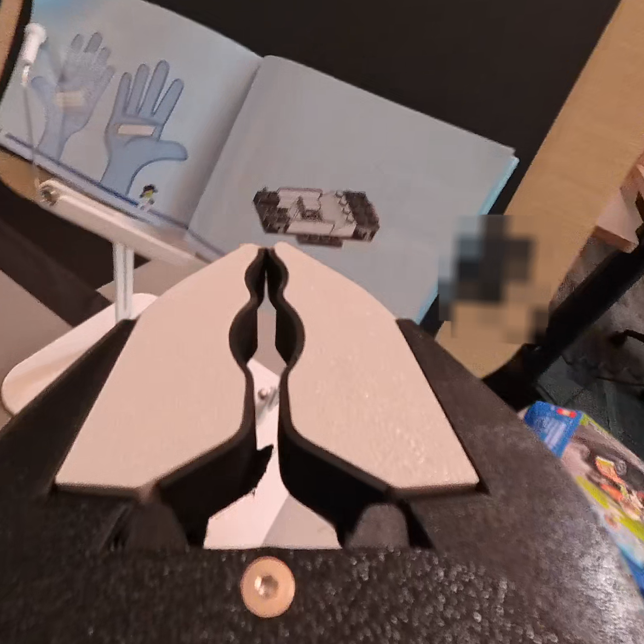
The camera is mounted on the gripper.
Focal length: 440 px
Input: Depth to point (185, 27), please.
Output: About 20.8 cm
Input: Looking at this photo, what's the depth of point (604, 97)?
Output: About 21.3 cm
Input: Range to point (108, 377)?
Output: About 7.8 cm
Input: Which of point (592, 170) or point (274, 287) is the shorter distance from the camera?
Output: Point (274, 287)
